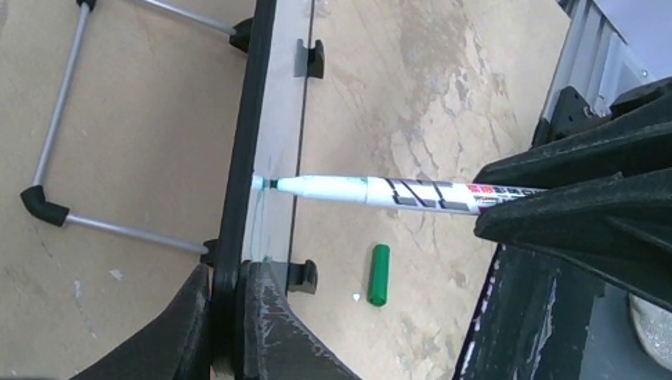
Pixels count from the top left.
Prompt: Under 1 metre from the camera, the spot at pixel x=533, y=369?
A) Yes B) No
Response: A)

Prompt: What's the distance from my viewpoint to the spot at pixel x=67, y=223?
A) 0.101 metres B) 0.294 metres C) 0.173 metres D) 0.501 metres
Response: B)

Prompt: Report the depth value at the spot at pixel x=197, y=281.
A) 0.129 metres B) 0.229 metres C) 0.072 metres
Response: A)

